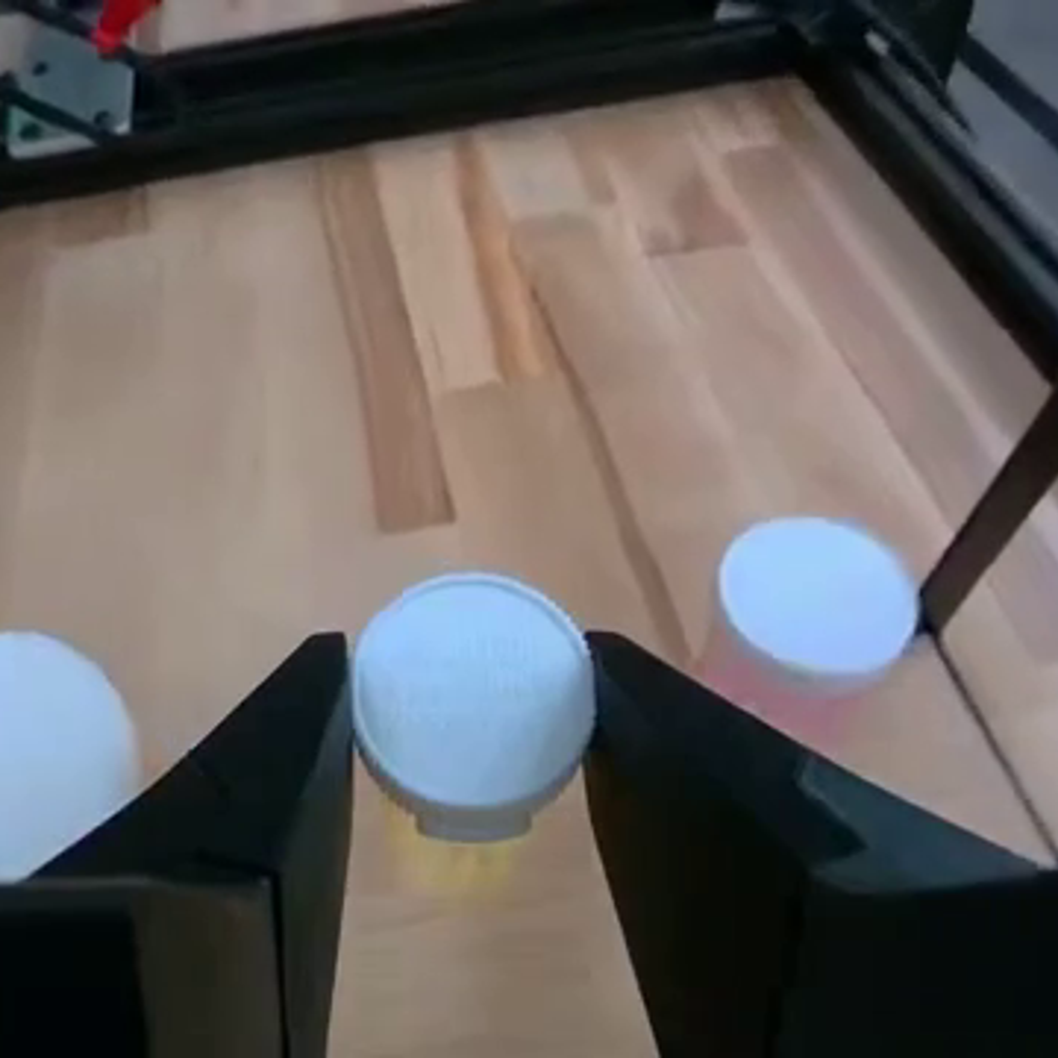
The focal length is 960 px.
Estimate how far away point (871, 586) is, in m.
0.13
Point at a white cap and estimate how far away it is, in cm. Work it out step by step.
Pixel: (471, 665)
Edge pixels: (473, 574), (473, 839)
Span in the image = 839 − 574 = 265 px
Real span ≈ 2.7 cm
Distance from the camera = focal length × real span / span in the image = 960 × 2.7 / 265 = 9.8 cm
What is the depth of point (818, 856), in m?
0.06
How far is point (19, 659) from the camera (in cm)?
12.9
